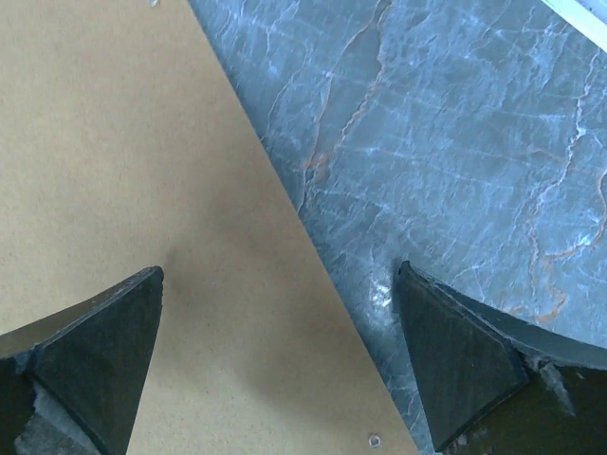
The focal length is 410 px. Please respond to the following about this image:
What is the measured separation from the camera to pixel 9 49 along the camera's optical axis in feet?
0.54

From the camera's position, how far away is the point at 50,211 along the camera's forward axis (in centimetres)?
16.1

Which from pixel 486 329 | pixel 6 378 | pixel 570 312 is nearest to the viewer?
pixel 6 378

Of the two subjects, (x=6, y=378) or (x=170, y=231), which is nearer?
(x=6, y=378)

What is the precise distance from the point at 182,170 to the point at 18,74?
3.26 inches

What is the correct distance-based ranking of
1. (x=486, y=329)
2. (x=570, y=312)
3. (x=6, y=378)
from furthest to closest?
1. (x=570, y=312)
2. (x=486, y=329)
3. (x=6, y=378)

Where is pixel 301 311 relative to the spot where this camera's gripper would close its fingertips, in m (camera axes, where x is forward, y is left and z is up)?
(0.005, -0.008, -0.014)

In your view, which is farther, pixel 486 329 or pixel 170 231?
pixel 170 231

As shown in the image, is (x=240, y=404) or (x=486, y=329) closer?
(x=486, y=329)

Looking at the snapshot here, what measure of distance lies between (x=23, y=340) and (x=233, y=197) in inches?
3.57

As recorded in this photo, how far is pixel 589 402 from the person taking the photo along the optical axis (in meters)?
0.06

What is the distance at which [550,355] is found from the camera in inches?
2.78

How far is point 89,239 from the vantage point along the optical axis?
160 mm

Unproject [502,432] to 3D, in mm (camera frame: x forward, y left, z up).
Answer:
(80, -38, -39)

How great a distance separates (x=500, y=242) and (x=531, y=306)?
0.084 ft

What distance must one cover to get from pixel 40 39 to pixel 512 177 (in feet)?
0.64

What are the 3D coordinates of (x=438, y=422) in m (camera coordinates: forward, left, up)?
(0.112, -0.036, -0.053)

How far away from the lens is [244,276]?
156 millimetres

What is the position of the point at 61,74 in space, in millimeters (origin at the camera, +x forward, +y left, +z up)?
(163, 100, 63)

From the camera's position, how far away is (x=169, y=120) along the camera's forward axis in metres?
0.16

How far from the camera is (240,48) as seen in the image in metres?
0.16

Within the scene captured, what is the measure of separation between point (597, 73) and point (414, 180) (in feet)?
0.25

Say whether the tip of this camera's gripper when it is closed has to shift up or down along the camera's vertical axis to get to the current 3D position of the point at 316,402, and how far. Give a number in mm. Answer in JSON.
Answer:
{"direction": "down", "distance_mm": 48}

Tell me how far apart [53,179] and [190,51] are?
0.08 m

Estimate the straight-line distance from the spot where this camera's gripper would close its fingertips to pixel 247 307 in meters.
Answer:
0.02

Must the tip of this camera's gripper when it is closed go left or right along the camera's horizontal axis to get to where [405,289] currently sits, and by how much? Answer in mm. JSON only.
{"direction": "right", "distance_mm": 43}

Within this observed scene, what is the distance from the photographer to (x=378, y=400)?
0.15 m
